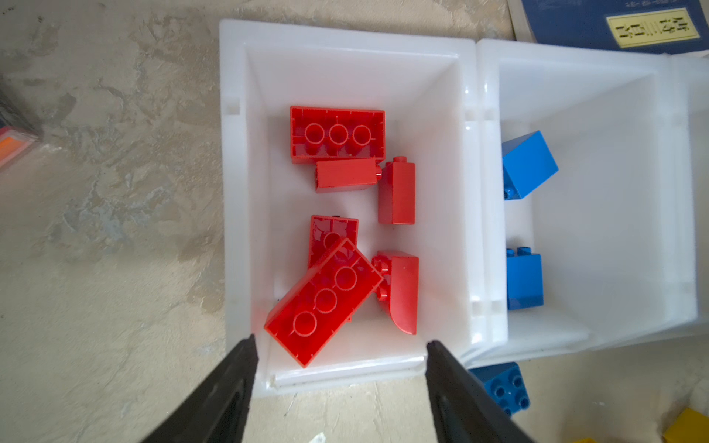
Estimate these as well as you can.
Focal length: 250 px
forward distance from the gripper tips along the approach axis to the red lego near <338, 283> ... 4.8 centimetres
lateral correction for the red lego near <338, 283> ... left: 0.1 centimetres
